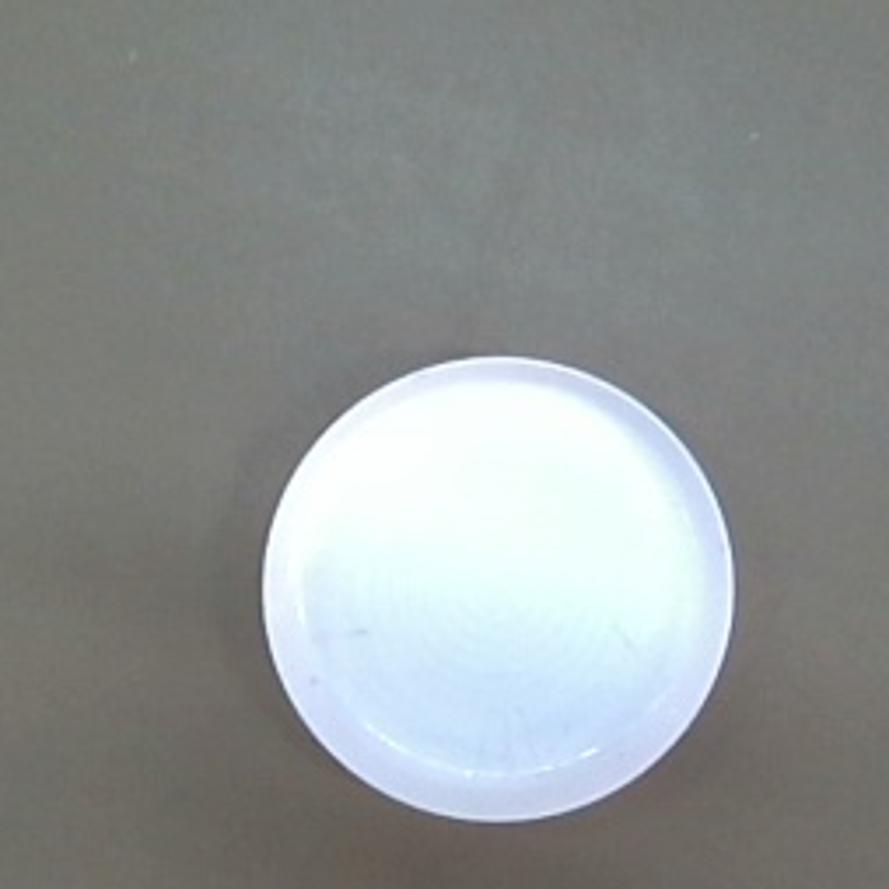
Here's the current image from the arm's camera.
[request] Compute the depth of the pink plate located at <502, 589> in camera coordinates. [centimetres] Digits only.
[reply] 54.5
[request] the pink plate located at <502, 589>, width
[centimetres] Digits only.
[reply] 18.6
